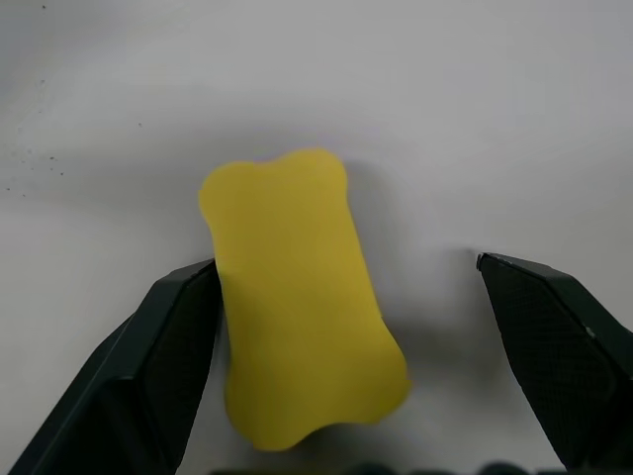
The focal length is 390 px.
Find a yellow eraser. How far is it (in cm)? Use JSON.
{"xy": [317, 361], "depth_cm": 8.2}
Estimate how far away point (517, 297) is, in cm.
8.3
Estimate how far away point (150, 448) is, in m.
0.064
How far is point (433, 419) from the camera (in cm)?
9.0
